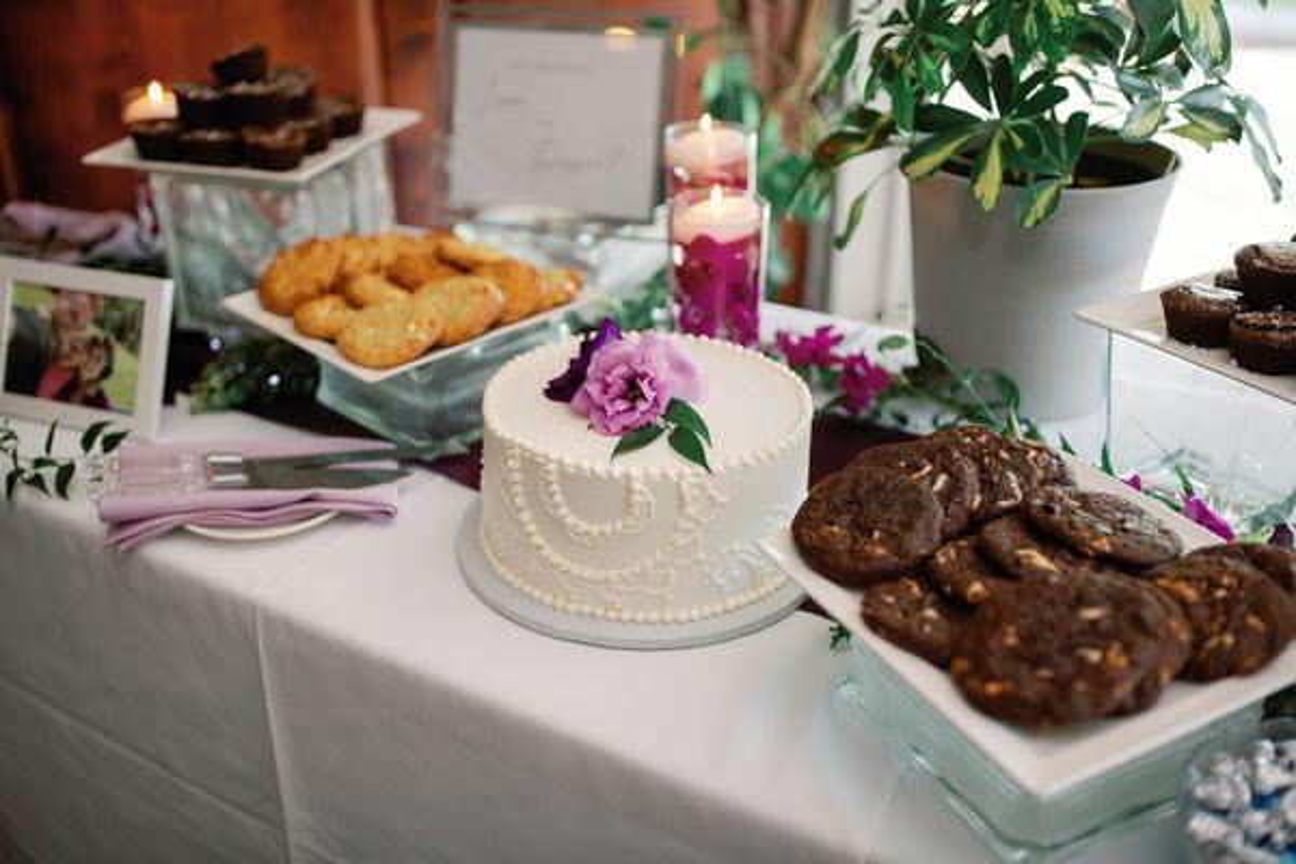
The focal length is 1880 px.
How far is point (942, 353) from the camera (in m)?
1.474
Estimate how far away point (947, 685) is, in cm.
103.7
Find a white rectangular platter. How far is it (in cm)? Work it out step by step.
Position in the image: (361, 372)
Endpoints: (227, 307), (599, 294)
Span in the image = √((599 − 227)² + (307 − 294)²) = 372 px
Real span ≈ 29.7 cm
Depth = focal length × real span ÷ span in the image = 1880 × 29.7 ÷ 372 = 150.1 cm
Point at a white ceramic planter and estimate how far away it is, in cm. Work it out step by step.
Position in the image: (1029, 281)
Endpoints: (914, 301), (1145, 262)
Span in the image = √((1145 − 914)² + (301 − 262)²) = 234 px
Real span ≈ 17.7 cm
Depth = focal length × real span ÷ span in the image = 1880 × 17.7 ÷ 234 = 142.2 cm
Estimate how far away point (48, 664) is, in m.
1.493
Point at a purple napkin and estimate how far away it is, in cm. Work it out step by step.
Position in the image: (230, 502)
Endpoints: (100, 500), (394, 484)
Span in the image = √((394 − 100)² + (500 − 484)²) = 294 px
Real span ≈ 21.0 cm
Depth = focal length × real span ÷ span in the image = 1880 × 21.0 ÷ 294 = 134.3 cm
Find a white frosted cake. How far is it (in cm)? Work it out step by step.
Position in the image: (642, 493)
Endpoints: (482, 510), (806, 471)
Span in the image = √((806 − 482)² + (510 − 471)²) = 326 px
Real span ≈ 21.2 cm
Depth = focal length × real span ÷ span in the image = 1880 × 21.2 ÷ 326 = 122.3 cm
